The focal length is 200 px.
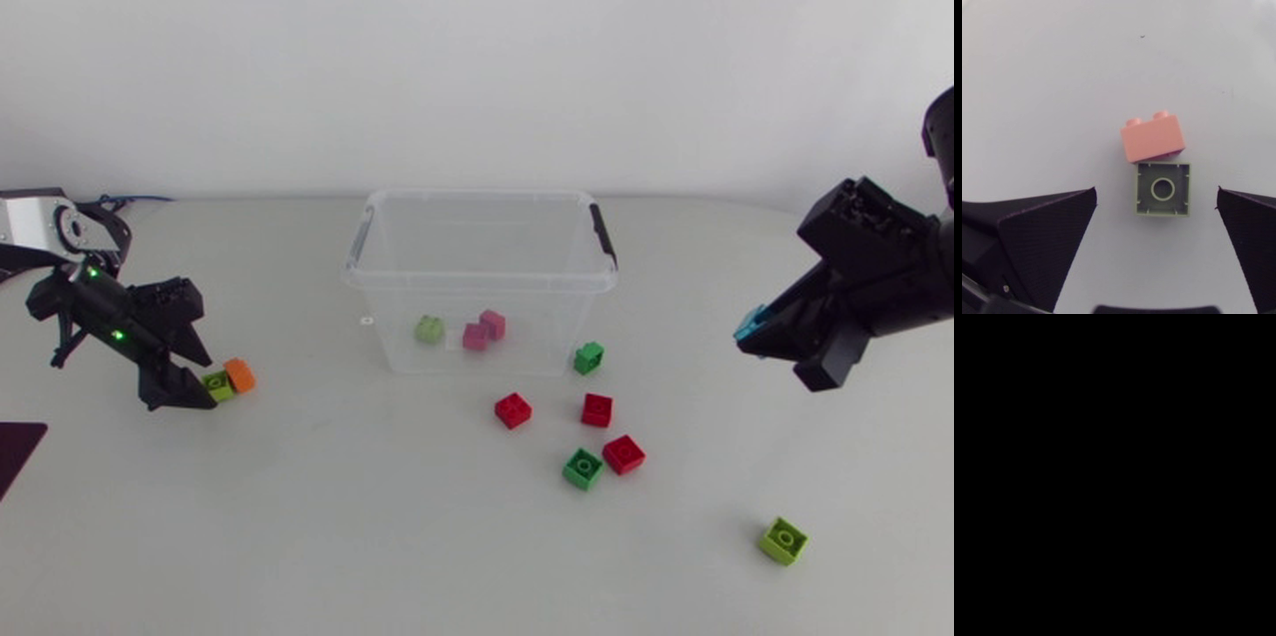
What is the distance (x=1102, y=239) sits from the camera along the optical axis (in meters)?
0.135

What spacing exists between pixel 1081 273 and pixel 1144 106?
138mm

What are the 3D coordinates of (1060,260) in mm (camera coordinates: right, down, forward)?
(-27, 44, 75)

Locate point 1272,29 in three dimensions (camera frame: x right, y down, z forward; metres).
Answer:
(0.142, -0.123, 0.117)

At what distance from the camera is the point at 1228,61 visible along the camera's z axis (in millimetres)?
126

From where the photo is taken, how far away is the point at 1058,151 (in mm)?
147

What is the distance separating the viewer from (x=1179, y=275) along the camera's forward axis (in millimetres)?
122

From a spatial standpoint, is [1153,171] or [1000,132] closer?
[1153,171]

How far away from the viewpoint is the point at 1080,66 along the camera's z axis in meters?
0.150

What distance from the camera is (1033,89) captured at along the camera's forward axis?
0.517 feet

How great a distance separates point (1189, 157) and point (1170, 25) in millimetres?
114

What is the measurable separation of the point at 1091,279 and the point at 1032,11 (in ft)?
0.920

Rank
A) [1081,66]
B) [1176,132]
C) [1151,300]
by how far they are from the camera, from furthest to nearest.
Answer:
1. [1081,66]
2. [1151,300]
3. [1176,132]

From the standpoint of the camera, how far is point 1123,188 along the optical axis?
135mm

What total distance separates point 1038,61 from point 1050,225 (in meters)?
0.154

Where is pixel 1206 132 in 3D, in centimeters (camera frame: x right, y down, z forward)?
(6.0, -1.7, 12.6)

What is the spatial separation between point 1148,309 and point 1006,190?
153 mm

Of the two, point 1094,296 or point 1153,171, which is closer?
point 1153,171

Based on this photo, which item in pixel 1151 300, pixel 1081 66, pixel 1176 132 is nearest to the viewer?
pixel 1176 132

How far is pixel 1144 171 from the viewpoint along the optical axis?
4.33 inches

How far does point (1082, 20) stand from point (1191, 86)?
0.406 ft

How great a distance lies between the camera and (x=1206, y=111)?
5.00 inches

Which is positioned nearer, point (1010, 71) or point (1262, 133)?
point (1262, 133)
